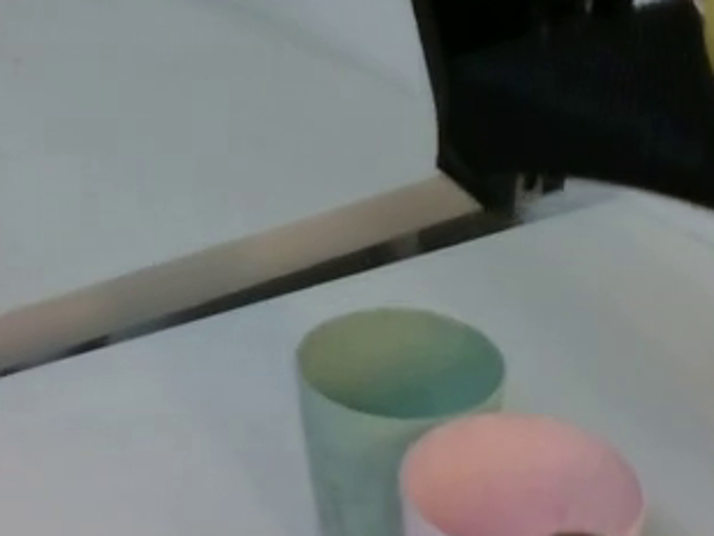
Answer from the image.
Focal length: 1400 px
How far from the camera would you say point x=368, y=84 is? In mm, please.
Depth: 1022 mm.
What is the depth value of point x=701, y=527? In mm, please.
The depth is 565 mm.
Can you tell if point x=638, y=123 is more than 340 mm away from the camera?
nope
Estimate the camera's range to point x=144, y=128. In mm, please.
Depth: 945 mm.
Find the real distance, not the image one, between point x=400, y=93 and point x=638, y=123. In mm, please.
About 792 mm.
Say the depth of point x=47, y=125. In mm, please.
Point x=47, y=125 sits about 948 mm away.
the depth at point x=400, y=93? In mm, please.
The camera is 1010 mm from point x=400, y=93.
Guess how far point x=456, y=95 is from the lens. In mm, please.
The camera is 253 mm from point x=456, y=95.
